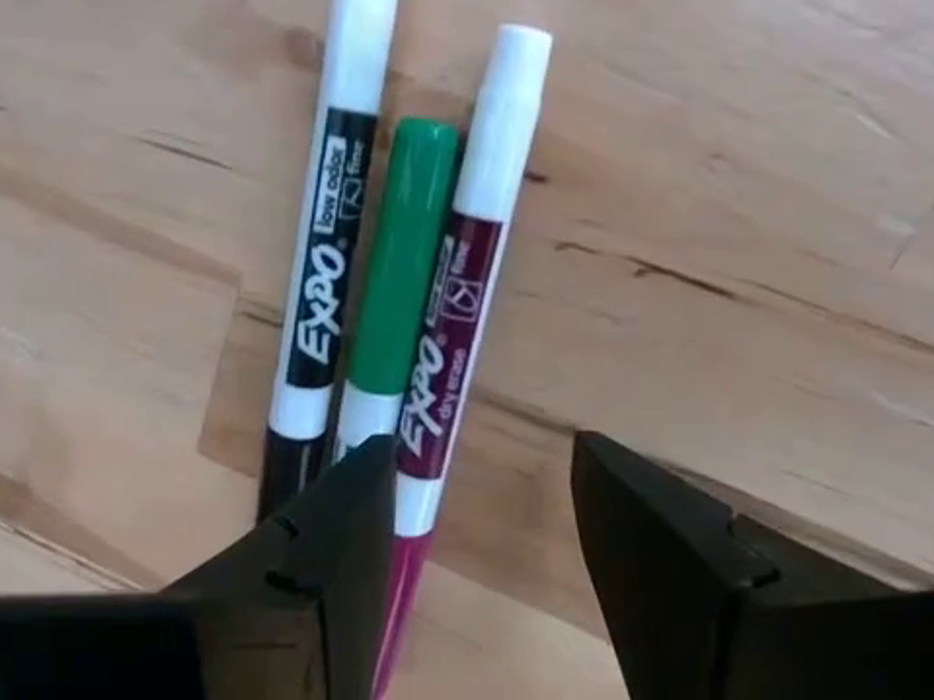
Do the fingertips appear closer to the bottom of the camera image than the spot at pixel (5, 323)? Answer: Yes.
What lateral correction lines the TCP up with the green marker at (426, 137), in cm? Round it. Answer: Left: 1 centimetre.
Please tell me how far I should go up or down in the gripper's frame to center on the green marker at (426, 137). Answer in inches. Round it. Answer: Move the gripper 2 inches up.
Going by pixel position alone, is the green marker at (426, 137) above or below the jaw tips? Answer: The green marker at (426, 137) appears above the jaw tips in the photo.
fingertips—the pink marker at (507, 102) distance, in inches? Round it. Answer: 2 inches.
